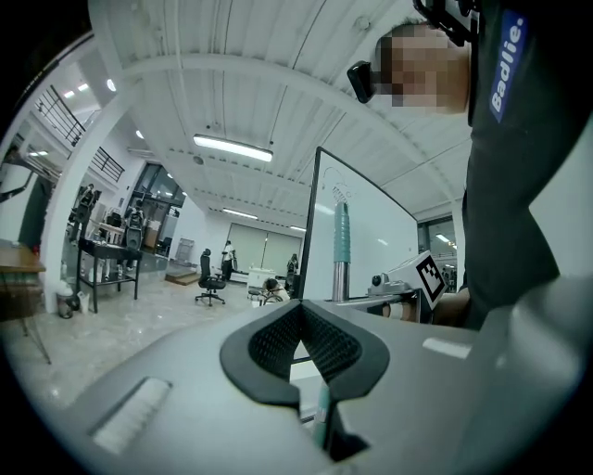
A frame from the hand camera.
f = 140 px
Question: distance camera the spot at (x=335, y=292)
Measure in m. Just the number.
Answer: 0.16

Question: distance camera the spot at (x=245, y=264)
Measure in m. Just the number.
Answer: 4.88

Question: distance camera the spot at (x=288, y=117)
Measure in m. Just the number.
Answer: 1.46

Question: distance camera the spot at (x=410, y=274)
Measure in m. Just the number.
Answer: 0.15

